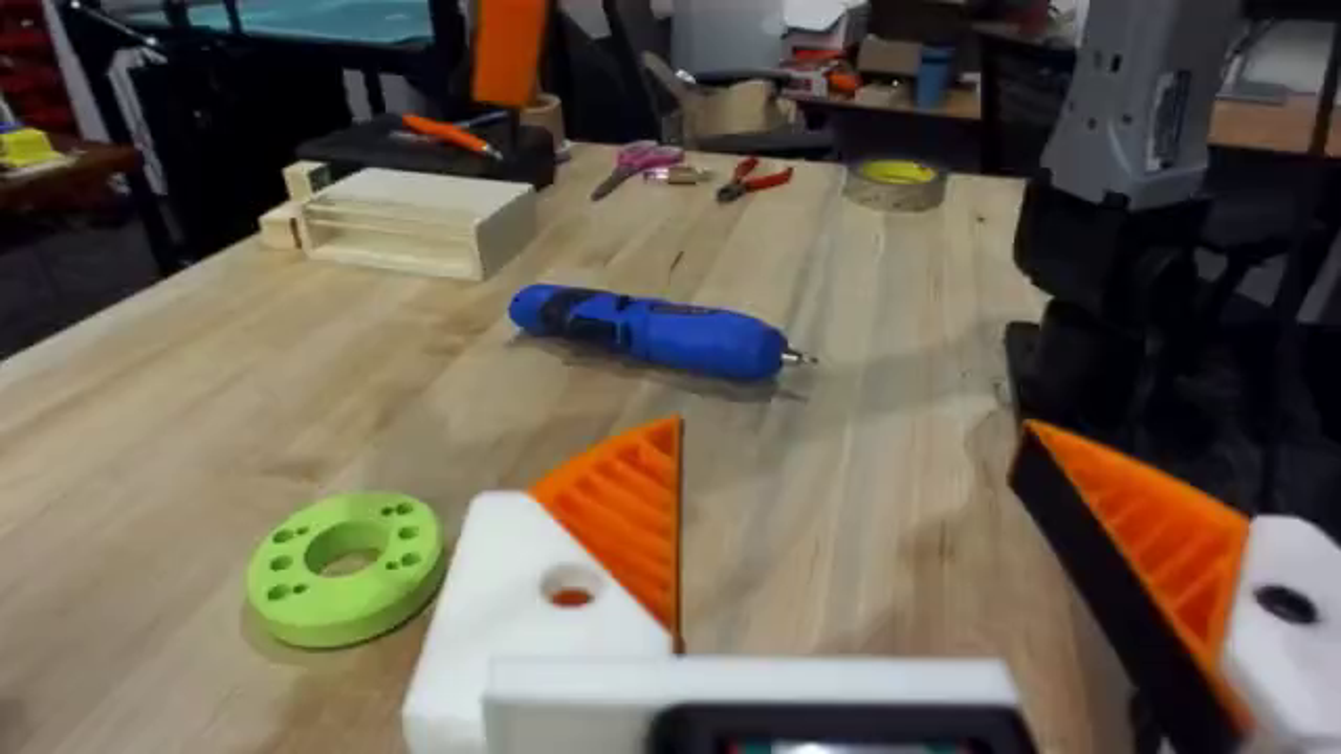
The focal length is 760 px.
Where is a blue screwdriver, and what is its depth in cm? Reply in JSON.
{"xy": [696, 338], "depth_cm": 50.4}
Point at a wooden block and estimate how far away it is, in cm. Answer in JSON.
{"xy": [422, 223], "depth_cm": 65.8}
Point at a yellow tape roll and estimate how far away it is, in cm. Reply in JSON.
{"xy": [891, 185], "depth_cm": 79.3}
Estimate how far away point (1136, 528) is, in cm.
16.6
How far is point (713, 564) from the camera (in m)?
0.382
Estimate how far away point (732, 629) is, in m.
0.348
